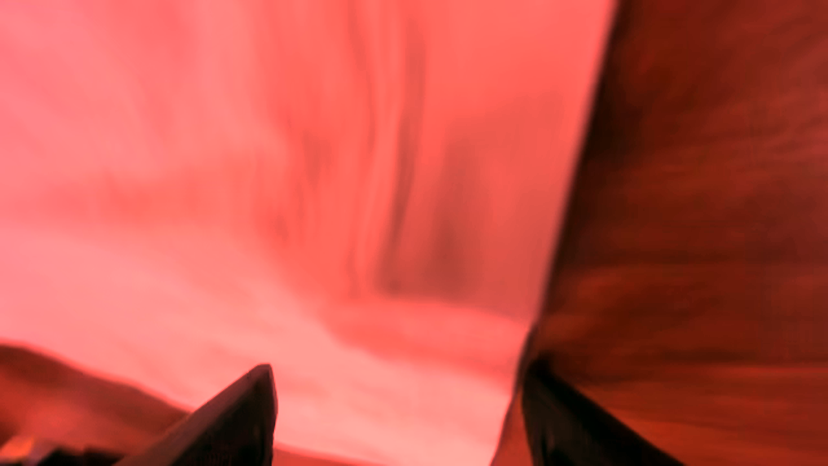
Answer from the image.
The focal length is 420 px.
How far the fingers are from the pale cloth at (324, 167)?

roughly 5.2 centimeters

